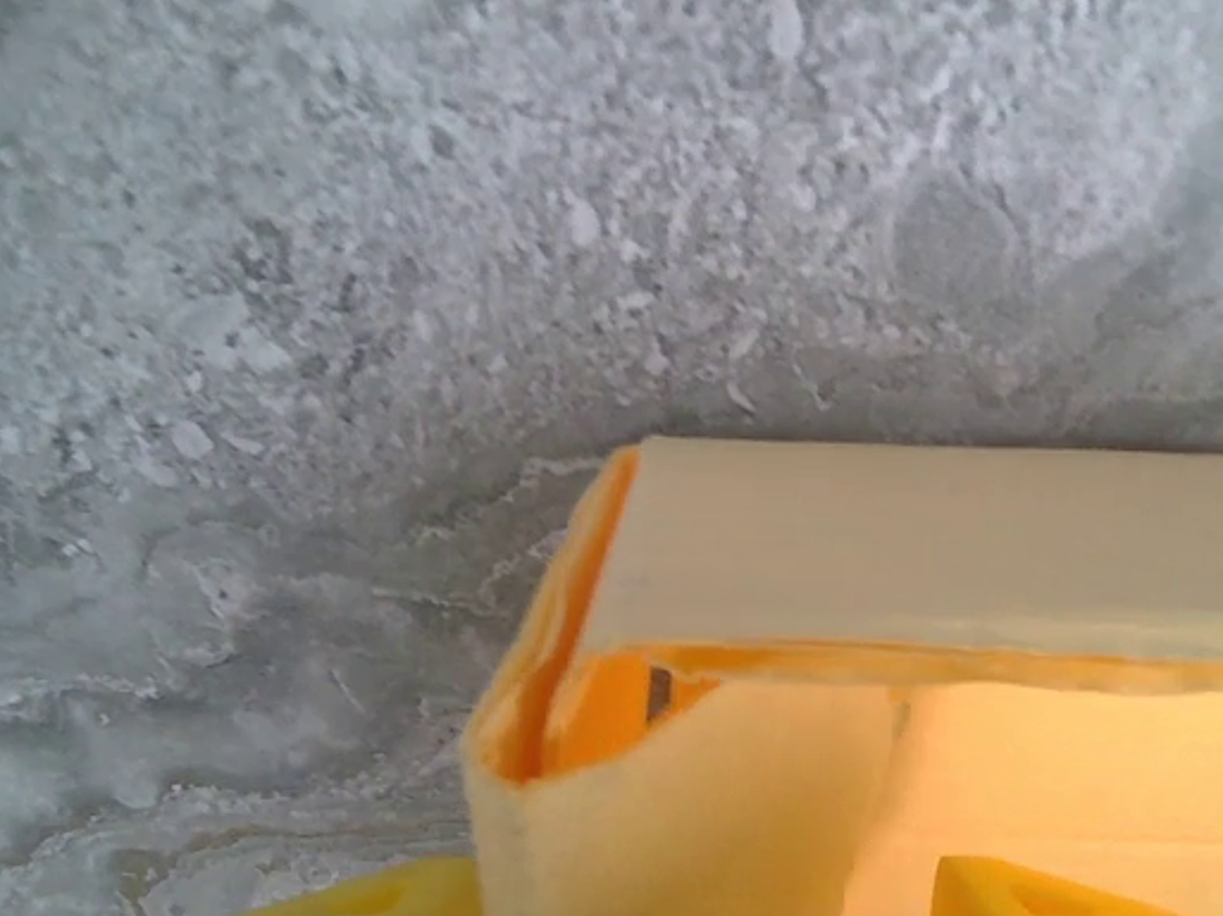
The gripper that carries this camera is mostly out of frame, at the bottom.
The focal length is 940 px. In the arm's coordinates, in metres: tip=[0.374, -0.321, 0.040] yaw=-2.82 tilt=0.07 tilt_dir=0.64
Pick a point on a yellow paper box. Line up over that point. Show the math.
Yellow paper box: pixel (802, 673)
Spot straight below the gripper: (706, 909)
Offset right in the picture ~ 0.007 m
Offset up in the picture ~ 0.042 m
Picture right, in the arm's axes = (cos(yaw), sin(yaw)) = (cos(-2.82), sin(-2.82)) = (-0.949, -0.316)
Picture up, in the arm's axes = (-sin(yaw), cos(yaw)) = (0.316, -0.949)
Move = offset right * picture right + offset up * picture up = 0.007 * (-0.949, -0.316) + 0.042 * (0.316, -0.949) = (0.007, -0.042) m
Target = tip + move = (0.374, -0.321) + (0.007, -0.042) = (0.381, -0.363) m
Distance to move = sqrt(0.007**2 + (-0.042)**2) = 0.043 m
Lined up to begin with (within 0.02 m)? 0.043 >= 0.02, so no
